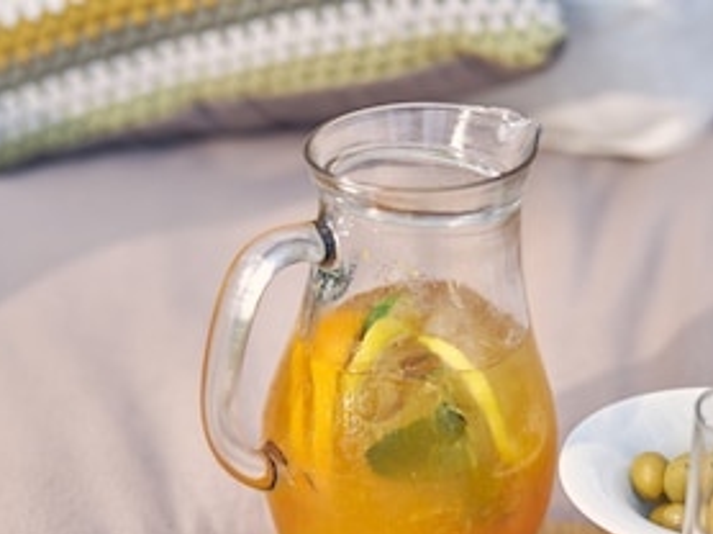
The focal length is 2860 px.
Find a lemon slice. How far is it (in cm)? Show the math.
Position in the image: (475, 394)
Edges: (383, 322), (519, 455)
Apparent span = √((519 - 383)² + (455 - 322)²) = 190 px
True span ≈ 7.0 cm
Distance = focal length × true span / apparent span = 2860 × 7.0 / 190 = 105.4 cm
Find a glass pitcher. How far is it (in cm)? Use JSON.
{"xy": [398, 365], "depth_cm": 104.1}
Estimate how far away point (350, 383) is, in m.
1.047
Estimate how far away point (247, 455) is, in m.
1.081
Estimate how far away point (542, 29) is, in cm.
136.3
